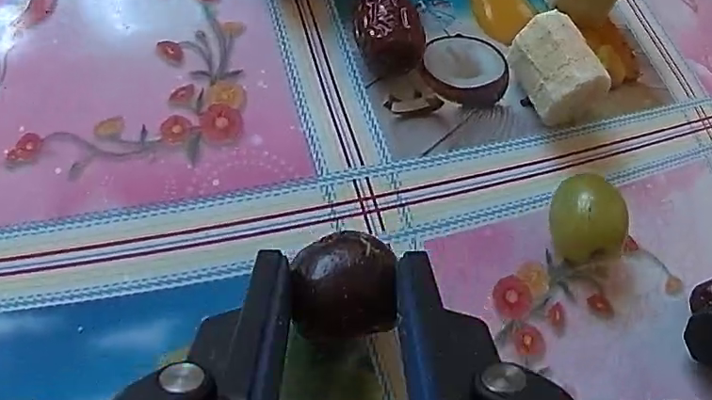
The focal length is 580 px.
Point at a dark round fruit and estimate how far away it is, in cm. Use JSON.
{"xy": [346, 273], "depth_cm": 11.7}
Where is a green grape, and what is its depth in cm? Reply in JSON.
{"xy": [586, 214], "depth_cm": 14.0}
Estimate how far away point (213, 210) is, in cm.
14.1
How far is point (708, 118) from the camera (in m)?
0.192
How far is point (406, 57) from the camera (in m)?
0.164
